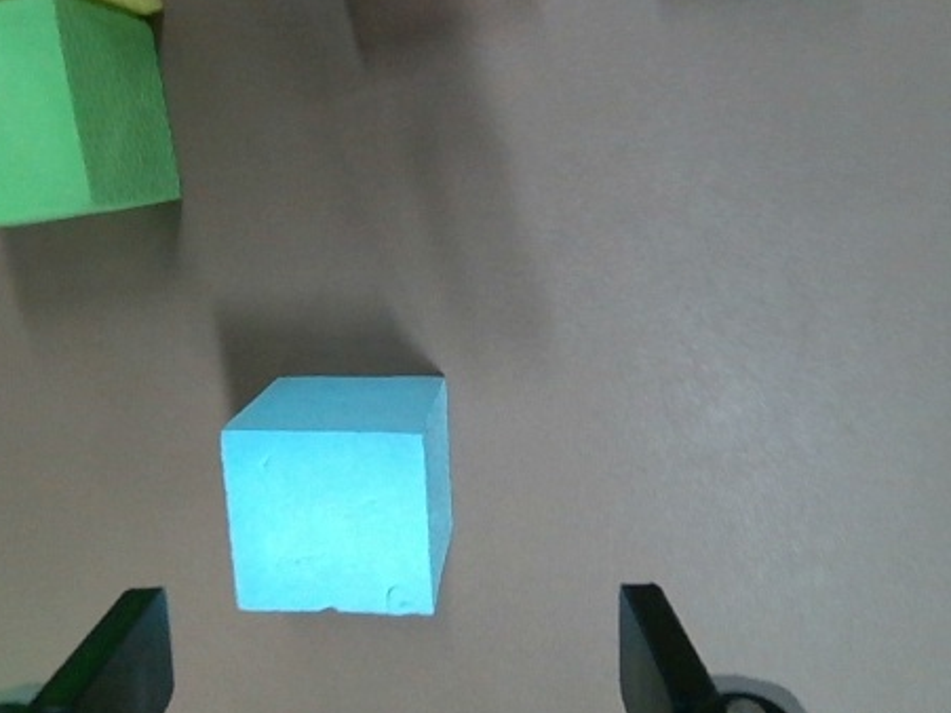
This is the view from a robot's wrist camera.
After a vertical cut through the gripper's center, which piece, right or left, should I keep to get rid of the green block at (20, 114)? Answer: Right
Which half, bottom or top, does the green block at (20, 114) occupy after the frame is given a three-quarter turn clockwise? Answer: Bottom
